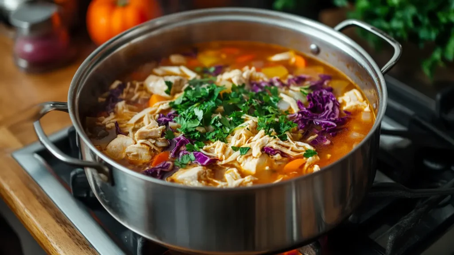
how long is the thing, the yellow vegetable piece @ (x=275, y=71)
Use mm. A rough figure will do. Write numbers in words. Twenty-seven millimetres.
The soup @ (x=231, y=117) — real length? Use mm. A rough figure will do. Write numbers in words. Two hundred fifty-six millimetres.
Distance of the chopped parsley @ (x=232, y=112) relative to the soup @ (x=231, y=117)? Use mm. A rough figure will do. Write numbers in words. Eleven millimetres.
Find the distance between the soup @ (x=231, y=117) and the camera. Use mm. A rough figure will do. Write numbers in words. Six hundred fifty-eight millimetres.
